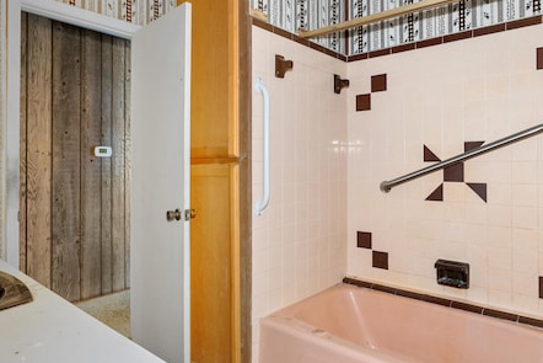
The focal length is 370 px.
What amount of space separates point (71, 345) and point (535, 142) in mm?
1880

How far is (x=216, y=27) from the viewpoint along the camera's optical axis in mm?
1871

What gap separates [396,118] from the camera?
2.06m

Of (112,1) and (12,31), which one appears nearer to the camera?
(12,31)

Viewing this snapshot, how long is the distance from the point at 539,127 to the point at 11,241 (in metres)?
2.52

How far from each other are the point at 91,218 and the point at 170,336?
4.94 ft

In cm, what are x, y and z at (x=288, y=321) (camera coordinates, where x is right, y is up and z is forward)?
(8, -66, 173)

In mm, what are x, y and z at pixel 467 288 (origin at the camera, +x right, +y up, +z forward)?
(998, -542, 1800)

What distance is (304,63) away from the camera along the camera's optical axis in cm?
199

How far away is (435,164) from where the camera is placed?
187 centimetres

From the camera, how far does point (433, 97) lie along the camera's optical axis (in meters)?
1.92

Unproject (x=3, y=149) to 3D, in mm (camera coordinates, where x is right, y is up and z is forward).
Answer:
(-1283, 154, 1840)

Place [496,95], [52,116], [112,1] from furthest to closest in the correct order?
[52,116], [112,1], [496,95]

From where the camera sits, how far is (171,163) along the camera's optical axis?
73.0 inches

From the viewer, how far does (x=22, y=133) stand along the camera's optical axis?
264 cm

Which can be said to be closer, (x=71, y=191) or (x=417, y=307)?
(x=417, y=307)

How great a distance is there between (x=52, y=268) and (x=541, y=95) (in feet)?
10.6

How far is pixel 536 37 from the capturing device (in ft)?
5.21

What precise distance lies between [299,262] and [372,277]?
1.72 ft

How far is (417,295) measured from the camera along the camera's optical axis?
1.94 meters

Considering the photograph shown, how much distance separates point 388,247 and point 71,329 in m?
1.69

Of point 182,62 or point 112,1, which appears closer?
point 182,62

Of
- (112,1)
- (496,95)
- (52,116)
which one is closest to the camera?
(496,95)
